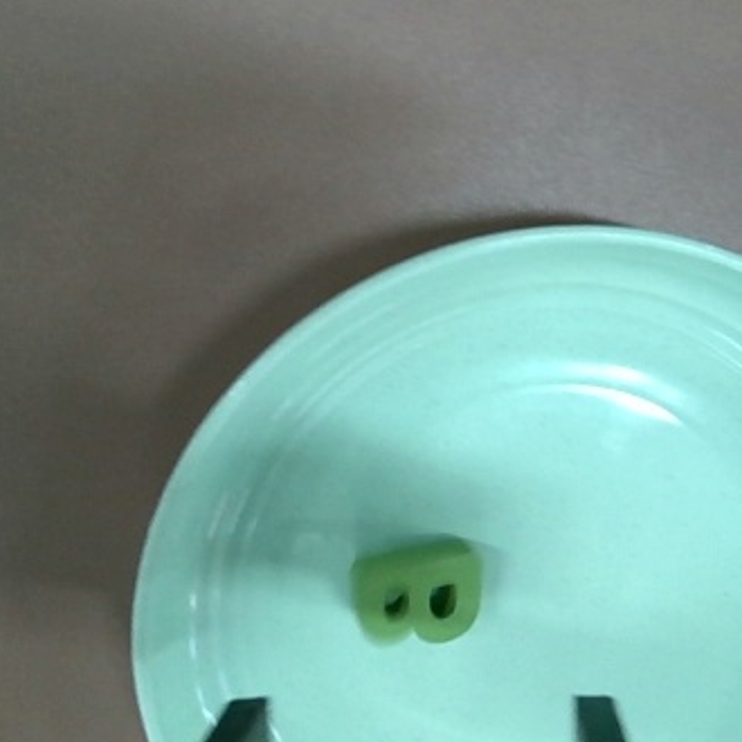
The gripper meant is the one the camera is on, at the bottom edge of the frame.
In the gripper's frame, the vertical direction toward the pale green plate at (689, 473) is up.
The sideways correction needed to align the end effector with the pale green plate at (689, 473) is 6.4 cm to the right.
